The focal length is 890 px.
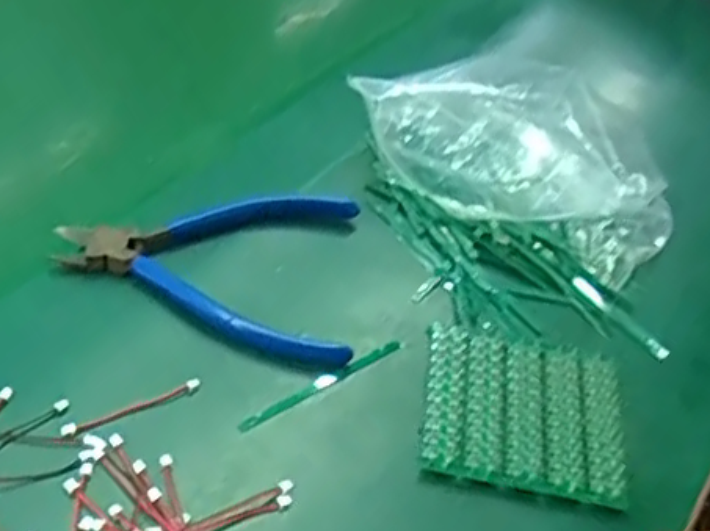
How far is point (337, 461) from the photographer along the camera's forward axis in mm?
365

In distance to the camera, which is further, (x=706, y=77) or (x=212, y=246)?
(x=706, y=77)

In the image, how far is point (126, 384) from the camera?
403 mm

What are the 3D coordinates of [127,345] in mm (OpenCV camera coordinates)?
(-104, 37, 409)

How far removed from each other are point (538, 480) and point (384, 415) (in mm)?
70

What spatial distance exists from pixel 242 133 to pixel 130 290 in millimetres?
132

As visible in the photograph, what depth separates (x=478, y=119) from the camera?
1.704 feet

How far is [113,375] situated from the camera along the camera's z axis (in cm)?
40.5

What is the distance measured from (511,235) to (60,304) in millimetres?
231

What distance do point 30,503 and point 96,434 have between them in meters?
0.037

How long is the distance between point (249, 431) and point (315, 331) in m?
0.064

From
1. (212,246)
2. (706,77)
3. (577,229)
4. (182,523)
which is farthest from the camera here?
(706,77)

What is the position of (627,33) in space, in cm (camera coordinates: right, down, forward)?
(28.0, -23.8, 92.1)

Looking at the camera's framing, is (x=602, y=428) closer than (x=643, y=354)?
Yes

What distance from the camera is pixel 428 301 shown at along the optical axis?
0.441 metres

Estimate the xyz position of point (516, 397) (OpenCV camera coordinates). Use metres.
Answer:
(0.073, 0.059, 0.401)

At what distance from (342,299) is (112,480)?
13.9 centimetres

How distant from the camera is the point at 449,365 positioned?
406mm

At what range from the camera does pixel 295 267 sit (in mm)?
437

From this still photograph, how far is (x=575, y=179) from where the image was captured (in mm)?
499

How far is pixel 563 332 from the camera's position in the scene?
1.432 feet

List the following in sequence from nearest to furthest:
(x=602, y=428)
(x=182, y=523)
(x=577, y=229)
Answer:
1. (x=182, y=523)
2. (x=602, y=428)
3. (x=577, y=229)
